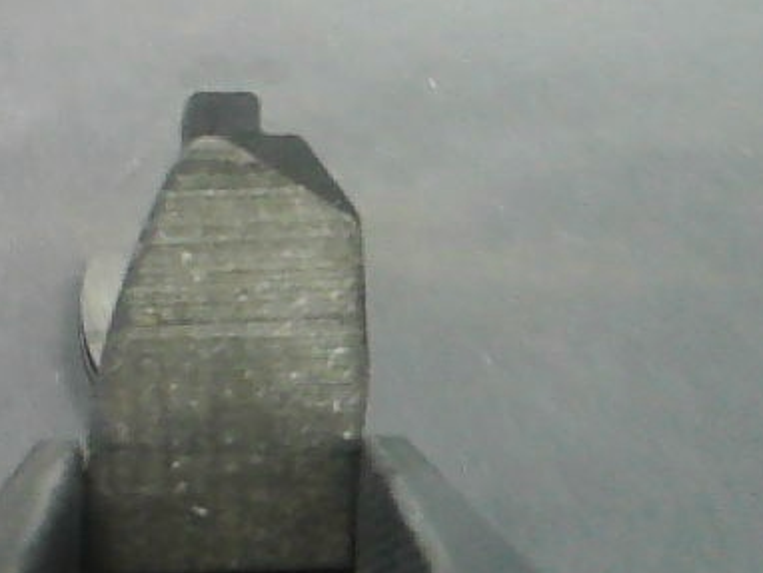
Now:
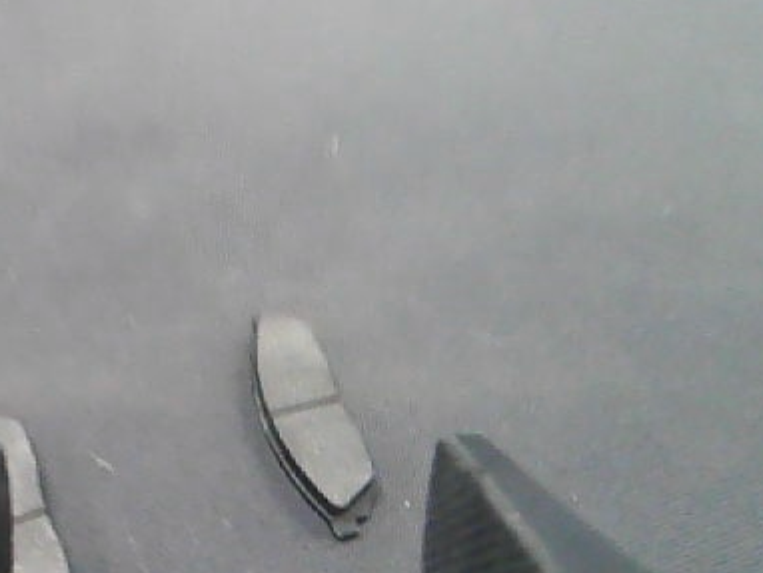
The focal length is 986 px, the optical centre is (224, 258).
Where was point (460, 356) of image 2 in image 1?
[543, 249]
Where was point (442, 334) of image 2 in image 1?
[527, 231]
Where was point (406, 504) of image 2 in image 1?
[485, 355]
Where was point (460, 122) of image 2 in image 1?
[553, 74]
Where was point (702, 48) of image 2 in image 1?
out of view
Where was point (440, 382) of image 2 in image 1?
[523, 267]
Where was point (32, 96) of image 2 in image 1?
[159, 33]
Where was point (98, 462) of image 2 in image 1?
hidden
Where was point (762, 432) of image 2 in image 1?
out of view
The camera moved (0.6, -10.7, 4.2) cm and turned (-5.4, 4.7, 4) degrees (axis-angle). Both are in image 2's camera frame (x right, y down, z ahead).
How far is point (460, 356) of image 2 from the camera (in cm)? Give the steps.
Match in image 1: (543, 249)
Lens distortion: small
Corrected for the turn = (543, 249) rotated by (5.4, -4.7, -4) degrees = (453, 138)
Shift in y = 138 - 356 = -218 px
Pixels from centre = 138 - 258 = -120 px
Depth = (focal length * move down - pixels from centre * move ahead) / shift = (986 * (-10.7) - (-120) * 4.2) / (-218) = (-10550.2 - (-504)) / (-218) = -10046.2 / (-218) = 46.1 cm
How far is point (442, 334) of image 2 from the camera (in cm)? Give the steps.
Match in image 1: (527, 231)
Lens distortion: small
Corrected for the turn = (527, 231) rotated by (5.4, -4.7, -4) degrees = (437, 121)
Shift in y = 121 - 334 = -213 px
Pixels from centre = 121 - 258 = -137 px
Depth = (focal length * move down - pixels from centre * move ahead) / shift = (986 * (-10.7) - (-137) * 4.2) / (-213) = (-10550.2 - (-575.4)) / (-213) = -9974.8 / (-213) = 46.8 cm
